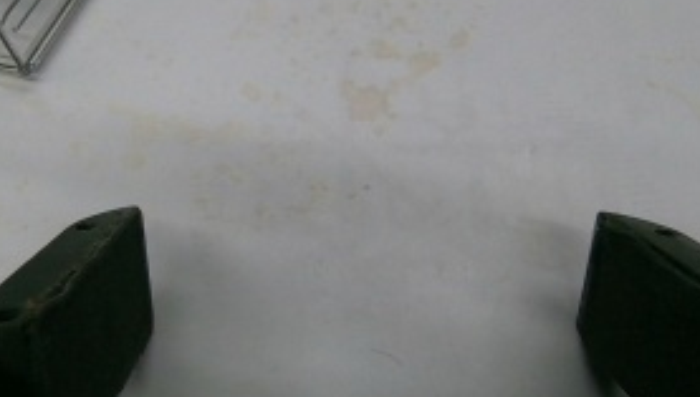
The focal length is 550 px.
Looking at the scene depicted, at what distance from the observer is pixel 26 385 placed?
5.7cm

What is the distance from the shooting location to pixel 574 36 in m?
0.142

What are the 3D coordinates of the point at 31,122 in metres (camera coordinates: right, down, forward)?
(-0.071, -0.017, 0.118)

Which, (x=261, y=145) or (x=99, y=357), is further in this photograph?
(x=261, y=145)

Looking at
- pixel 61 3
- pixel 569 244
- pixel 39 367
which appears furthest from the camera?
pixel 61 3

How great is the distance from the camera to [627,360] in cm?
8.1

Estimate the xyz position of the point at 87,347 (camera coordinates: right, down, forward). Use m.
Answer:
(-0.033, 0.019, 0.067)

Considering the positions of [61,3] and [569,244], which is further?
[61,3]

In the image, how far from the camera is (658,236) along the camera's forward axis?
0.081 metres

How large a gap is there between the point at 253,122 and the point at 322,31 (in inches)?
1.26

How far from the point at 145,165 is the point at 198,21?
4.3 centimetres

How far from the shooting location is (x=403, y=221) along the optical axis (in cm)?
11.3

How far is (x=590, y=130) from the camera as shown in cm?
12.8

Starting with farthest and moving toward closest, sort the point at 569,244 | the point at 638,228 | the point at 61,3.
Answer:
the point at 61,3 → the point at 569,244 → the point at 638,228

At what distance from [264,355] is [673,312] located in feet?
0.211

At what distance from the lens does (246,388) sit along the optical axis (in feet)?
0.312

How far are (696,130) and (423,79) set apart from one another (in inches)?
2.49

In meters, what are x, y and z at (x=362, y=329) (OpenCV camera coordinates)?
(0.002, 0.025, 0.102)

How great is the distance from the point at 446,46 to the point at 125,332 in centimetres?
10.0

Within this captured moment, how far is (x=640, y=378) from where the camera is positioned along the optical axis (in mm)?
78

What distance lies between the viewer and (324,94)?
128 millimetres

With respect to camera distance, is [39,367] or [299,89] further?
[299,89]

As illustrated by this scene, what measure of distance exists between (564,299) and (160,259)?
0.079m
